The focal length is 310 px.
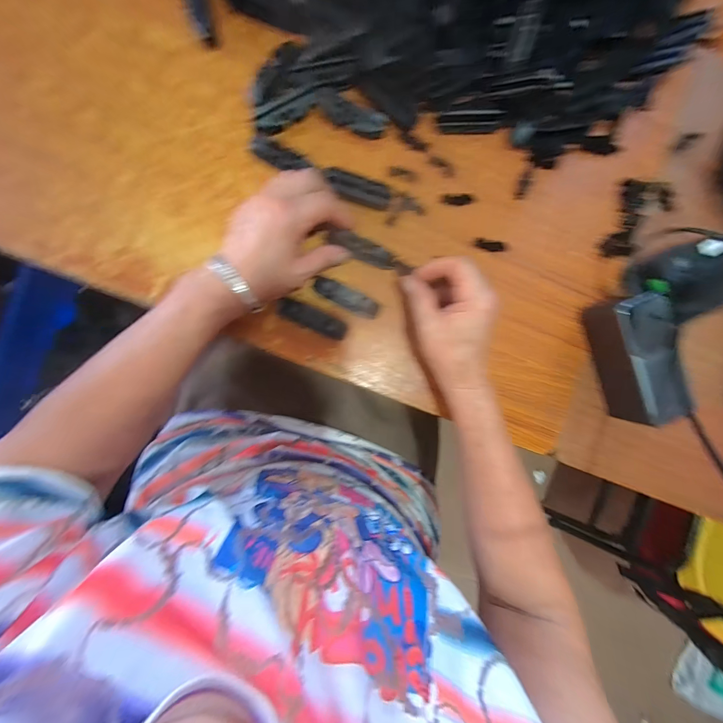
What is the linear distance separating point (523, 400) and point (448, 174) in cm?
25.7

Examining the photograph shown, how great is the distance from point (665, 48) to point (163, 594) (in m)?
0.661

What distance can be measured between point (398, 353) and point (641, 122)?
1.225ft

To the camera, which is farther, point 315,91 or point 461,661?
point 315,91

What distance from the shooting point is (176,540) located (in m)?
0.194

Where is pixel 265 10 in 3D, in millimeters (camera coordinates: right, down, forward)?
(-93, -339, 299)

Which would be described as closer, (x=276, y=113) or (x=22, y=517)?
(x=22, y=517)

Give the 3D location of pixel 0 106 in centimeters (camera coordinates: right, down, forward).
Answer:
(-33.2, -23.4, 28.4)

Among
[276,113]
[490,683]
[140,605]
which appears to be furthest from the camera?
[276,113]

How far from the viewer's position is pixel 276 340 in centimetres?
32.1

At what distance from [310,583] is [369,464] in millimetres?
219

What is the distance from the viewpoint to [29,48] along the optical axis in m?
0.291

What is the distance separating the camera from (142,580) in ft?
0.561

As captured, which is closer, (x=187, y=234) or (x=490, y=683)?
(x=490, y=683)

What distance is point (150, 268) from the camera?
300 mm

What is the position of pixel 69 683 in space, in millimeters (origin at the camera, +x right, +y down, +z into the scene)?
(-125, 137, 131)

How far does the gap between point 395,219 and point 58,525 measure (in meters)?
0.363

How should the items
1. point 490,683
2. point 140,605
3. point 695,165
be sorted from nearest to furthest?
1. point 140,605
2. point 490,683
3. point 695,165

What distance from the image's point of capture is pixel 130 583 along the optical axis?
0.547 feet

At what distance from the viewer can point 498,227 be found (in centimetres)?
33.2

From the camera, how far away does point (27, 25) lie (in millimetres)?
291

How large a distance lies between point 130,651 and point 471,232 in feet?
1.332

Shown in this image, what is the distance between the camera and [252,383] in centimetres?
39.6
